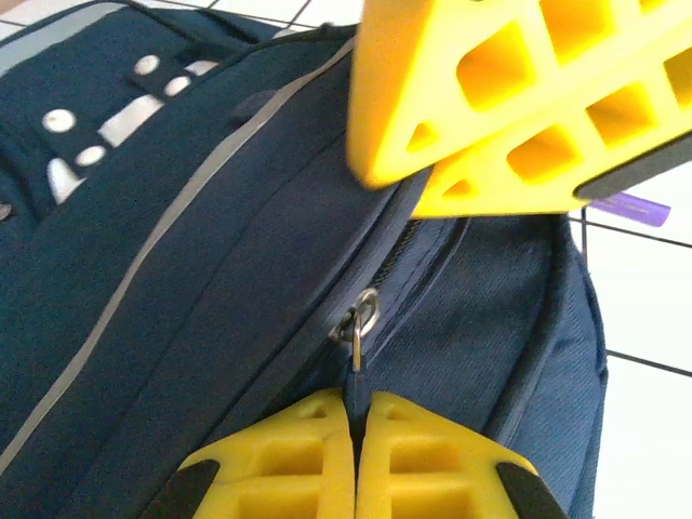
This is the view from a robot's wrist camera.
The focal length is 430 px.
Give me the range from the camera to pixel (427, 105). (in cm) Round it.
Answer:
Around 7 cm.
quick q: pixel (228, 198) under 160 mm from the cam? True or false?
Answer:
True.
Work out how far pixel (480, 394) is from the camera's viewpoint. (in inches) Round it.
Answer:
It's 4 in away.
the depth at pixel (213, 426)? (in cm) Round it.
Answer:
The depth is 8 cm.
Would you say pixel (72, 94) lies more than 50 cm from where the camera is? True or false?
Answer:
False.
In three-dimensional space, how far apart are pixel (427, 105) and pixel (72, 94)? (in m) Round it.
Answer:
I'd say 0.26 m.
